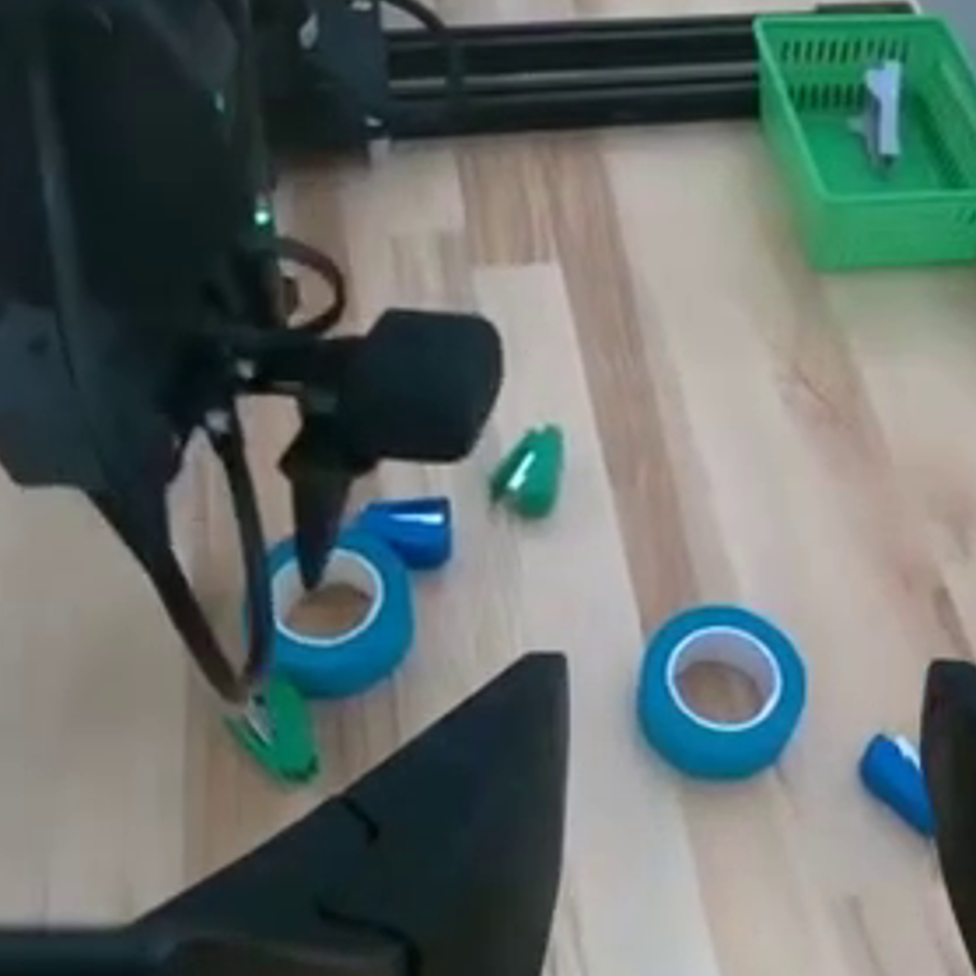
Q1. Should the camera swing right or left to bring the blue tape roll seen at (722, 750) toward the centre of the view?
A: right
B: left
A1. A

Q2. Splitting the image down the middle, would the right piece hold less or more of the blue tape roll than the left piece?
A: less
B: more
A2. B

